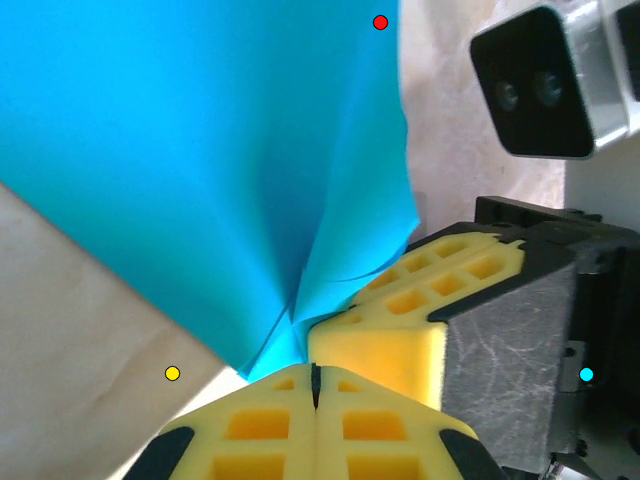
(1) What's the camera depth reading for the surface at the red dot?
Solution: 121 mm
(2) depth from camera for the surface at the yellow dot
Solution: 91 mm
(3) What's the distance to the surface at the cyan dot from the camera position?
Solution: 108 mm
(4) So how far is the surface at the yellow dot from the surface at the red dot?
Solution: 117 mm
